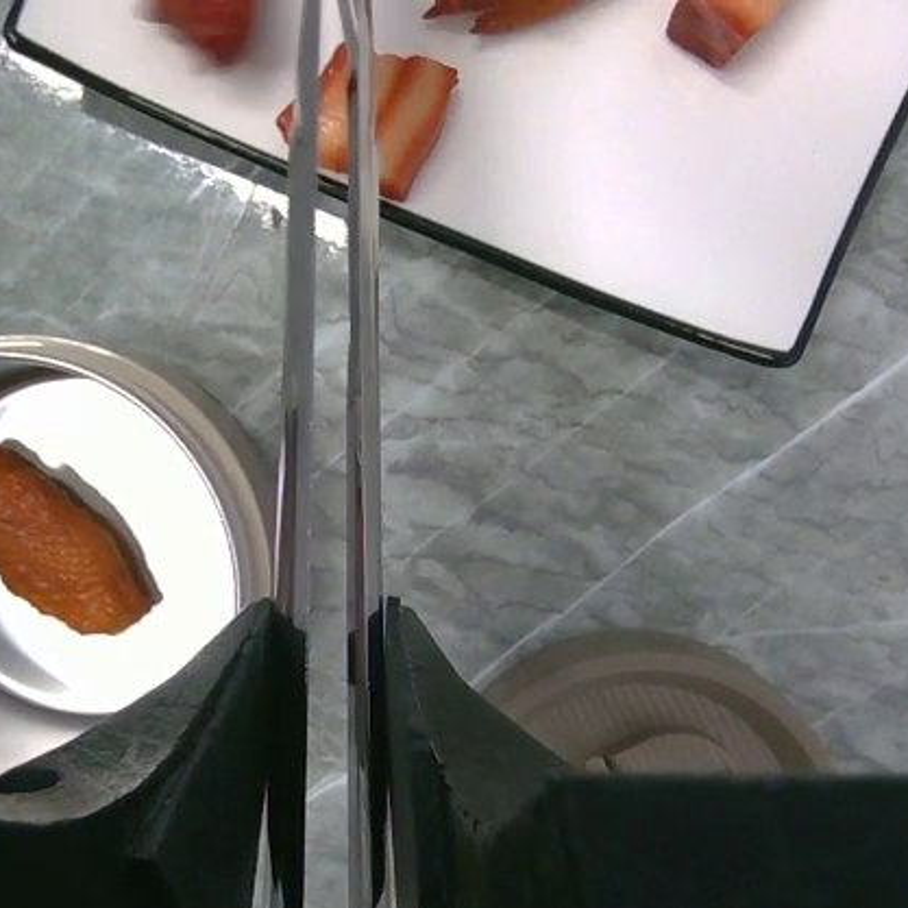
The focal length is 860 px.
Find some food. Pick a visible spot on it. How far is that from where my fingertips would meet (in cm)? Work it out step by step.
Where the fingertips would meet: pixel (327, 624), depth ≈ 14.9 cm
Food: pixel (40, 538), depth ≈ 23.1 cm
Forward = object depth − fingertip depth = 23.1 − 14.9 = 8.2 cm
Right of the fingertips ≈ -8.1 cm
Down from the fingertips ≈ -1.3 cm
Total distance = √(forward² + right² + down²) = √(8.2² + (-8.1)² + (-1.3)²) = 11.6 cm
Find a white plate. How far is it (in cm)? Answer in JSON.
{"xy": [682, 194], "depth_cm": 21.6}
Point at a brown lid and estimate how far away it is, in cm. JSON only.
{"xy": [619, 702], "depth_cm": 23.9}
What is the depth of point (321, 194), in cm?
23.1
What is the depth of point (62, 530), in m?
0.231
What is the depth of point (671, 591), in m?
0.247
